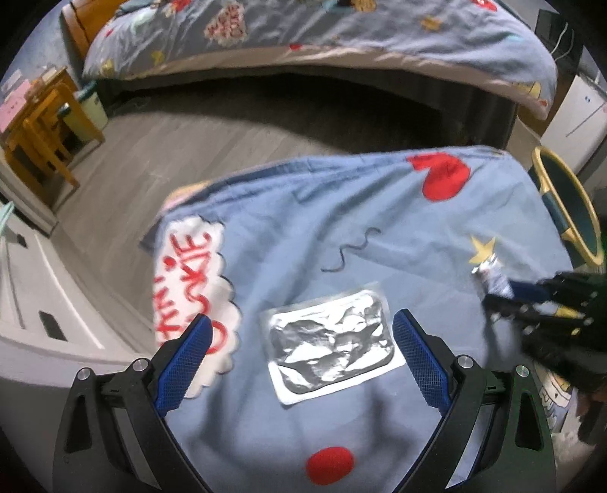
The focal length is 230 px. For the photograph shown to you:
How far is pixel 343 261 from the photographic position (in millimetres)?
183

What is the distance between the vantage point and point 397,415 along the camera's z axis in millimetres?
132

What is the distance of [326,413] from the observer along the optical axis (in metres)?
0.134

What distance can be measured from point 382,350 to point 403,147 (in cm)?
58.9

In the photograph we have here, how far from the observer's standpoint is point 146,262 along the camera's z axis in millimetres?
442

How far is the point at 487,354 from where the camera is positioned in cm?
14.6

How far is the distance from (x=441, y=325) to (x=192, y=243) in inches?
8.77

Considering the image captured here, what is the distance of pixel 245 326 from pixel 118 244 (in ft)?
1.775

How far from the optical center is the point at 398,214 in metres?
0.197

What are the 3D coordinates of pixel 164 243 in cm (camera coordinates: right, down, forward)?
(-12.8, -0.6, 18.7)

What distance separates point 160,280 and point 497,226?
349 mm

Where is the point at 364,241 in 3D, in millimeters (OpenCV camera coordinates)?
(50, -8, 188)

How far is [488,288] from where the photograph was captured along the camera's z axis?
0.168m

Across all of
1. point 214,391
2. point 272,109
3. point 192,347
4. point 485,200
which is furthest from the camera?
point 272,109

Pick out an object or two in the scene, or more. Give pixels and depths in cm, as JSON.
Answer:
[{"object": "blue patterned cloth", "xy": [379, 227], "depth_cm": 19.2}, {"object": "crumpled silver foil blister sheet", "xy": [329, 346], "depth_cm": 14.9}]

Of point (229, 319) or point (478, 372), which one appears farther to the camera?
point (229, 319)

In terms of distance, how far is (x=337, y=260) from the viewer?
0.183 metres

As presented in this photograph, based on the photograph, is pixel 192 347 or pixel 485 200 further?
pixel 485 200
